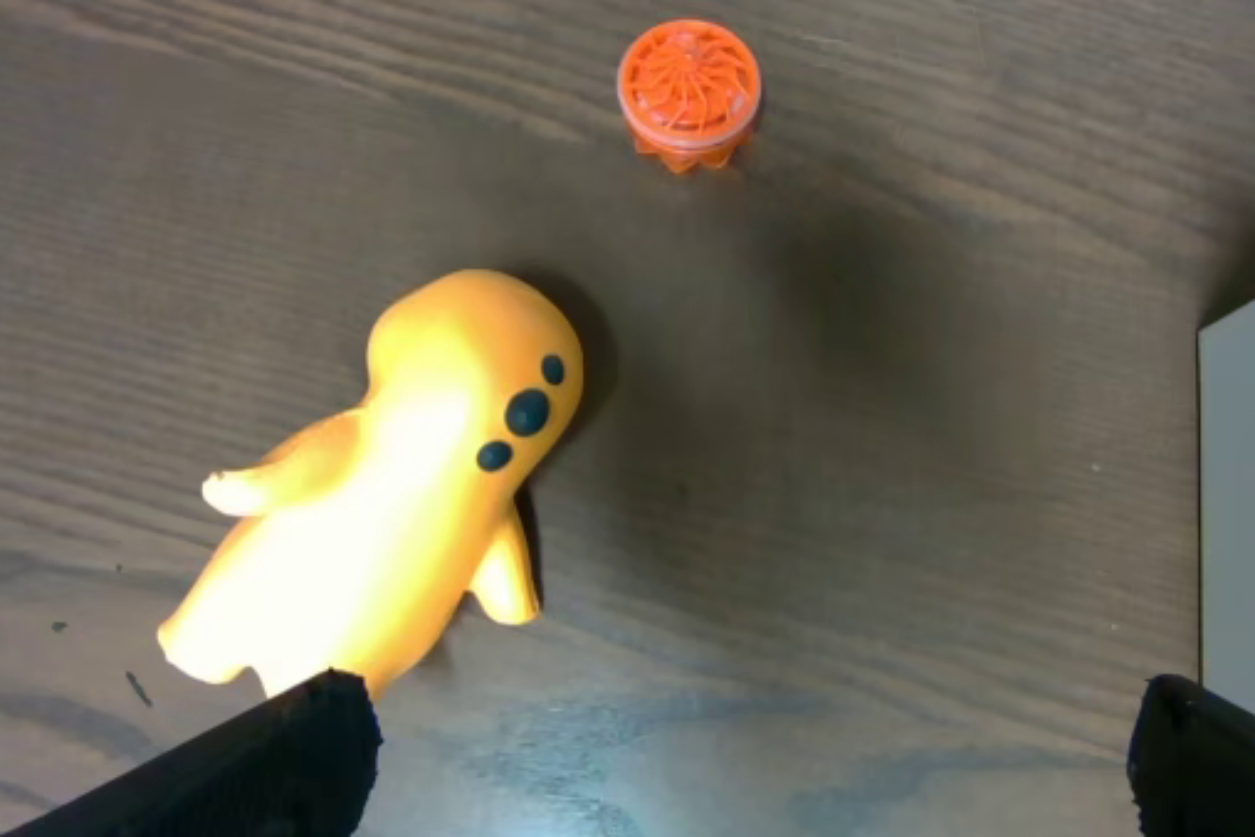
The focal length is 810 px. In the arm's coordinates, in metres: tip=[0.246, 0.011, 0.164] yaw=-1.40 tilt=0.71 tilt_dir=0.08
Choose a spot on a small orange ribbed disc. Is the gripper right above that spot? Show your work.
Small orange ribbed disc: at (688, 95)
Spot straight below the gripper: (697, 667)
Error right in the image ≈ -0.009 m
Error up in the image ≈ 0.196 m
Image right, in the arm's axes = (cos(yaw), sin(yaw)) = (cos(-1.40), sin(-1.40)) = (0.170, -0.985)
Image up, in the arm's axes = (-sin(yaw), cos(yaw)) = (0.985, 0.170)
Move = error right * image right + error up * image up = -0.009 * (0.170, -0.985) + 0.196 * (0.985, 0.170) = (0.192, 0.042) m
New position = tip + move = (0.246, 0.011) + (0.192, 0.042) = (0.438, 0.053) m
Length of the move = sqrt(0.192^2 + 0.042^2) = 0.197 m
Lined up (within 0.02 m)? 0.197 >= 0.02, so no
